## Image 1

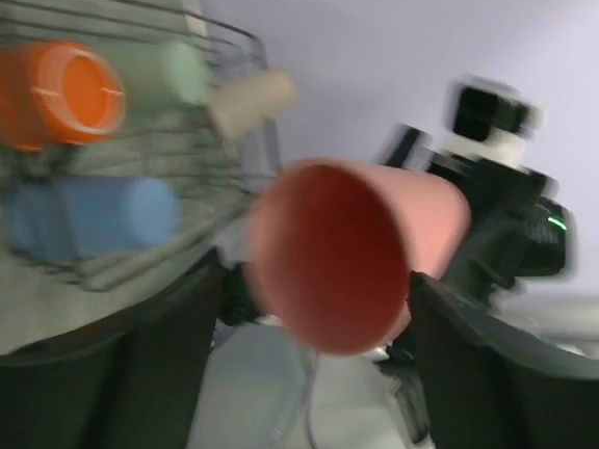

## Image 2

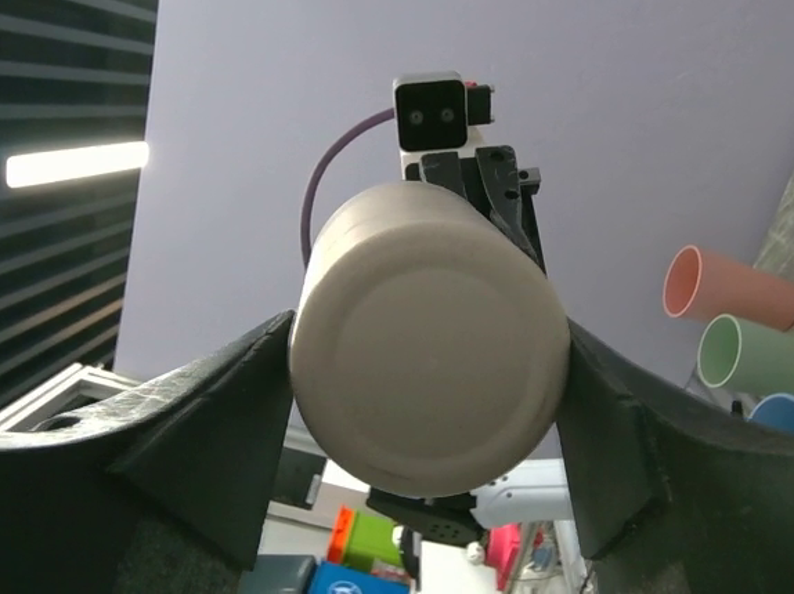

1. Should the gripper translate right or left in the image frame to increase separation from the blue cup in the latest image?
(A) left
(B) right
A
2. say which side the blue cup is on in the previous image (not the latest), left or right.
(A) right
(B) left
B
